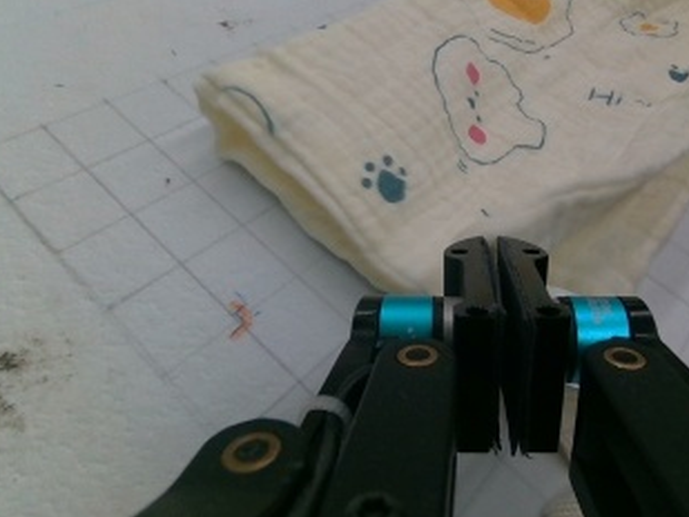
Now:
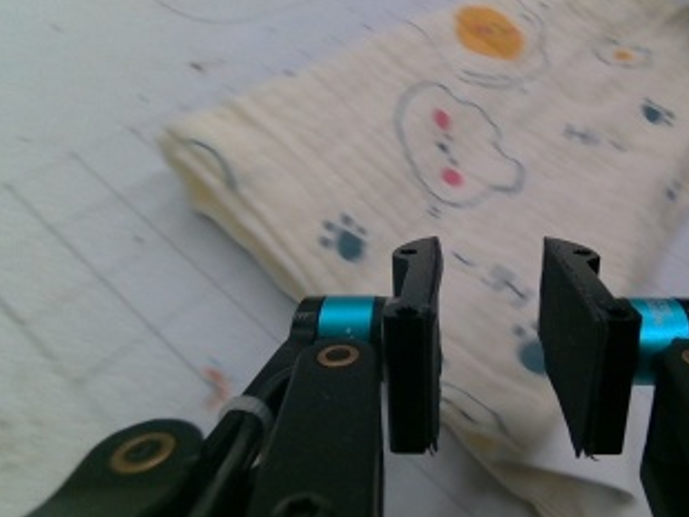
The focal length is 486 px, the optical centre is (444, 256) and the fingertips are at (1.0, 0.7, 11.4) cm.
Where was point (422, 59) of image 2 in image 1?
[453, 13]
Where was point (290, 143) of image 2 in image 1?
[328, 89]
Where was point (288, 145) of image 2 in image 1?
[325, 91]
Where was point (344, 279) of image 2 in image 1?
[385, 220]
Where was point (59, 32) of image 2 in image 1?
out of view
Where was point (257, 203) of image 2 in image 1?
[297, 146]
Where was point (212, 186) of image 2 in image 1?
[251, 130]
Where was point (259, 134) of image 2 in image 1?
[296, 81]
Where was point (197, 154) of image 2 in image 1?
[236, 100]
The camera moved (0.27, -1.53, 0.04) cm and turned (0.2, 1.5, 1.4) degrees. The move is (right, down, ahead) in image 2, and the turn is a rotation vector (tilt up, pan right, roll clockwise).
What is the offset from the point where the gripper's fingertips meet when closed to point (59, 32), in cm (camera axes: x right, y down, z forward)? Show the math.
In image 1: out of view, so can't triangulate
Depth by eye ≈ 19.1 cm
Right of the camera ≈ -15.3 cm
Down from the camera ≈ -8.9 cm
From the fingertips = (right, down, depth) - fingertips = (-15.3, -8.9, 19.1) - (1.0, 0.7, 11.4) = (-16.3, -9.6, 7.7) cm
Would the fingertips close on that exact spot? no
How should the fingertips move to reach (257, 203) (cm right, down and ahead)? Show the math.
In image 1: (297, 146)
Lens distortion: small
Corrected for the turn = (297, 146) rotated by (-0.2, -1.5, -1.4) degrees = (280, 151)
Shift in y = 151 - 203 = -52 px
Pixels from centre = 151 - 256 = -105 px
Depth = (focal length × move down - pixels from centre × move ahead) / shift = (486 × (-1.53) - (-105) × 0.04) / (-52) = (-743.58 - (-4.2)) / (-52) = -739.38 / (-52) = 14.2 cm
Right of the camera = (x - centre x) × depth / focal length = (257 - 444) × 14.2 / 486 = -5.5 cm
Down from the camera = (y - centre y) × depth / focal length = (203 - 256) × 14.2 / 486 = -1.5 cm
From the fingertips = (right, down, depth) - fingertips = (-5.5, -1.5, 14.2) - (1.0, 0.7, 11.4) = (-6.5, -2.2, 2.8) cm
Would the fingertips close on that exact spot? no
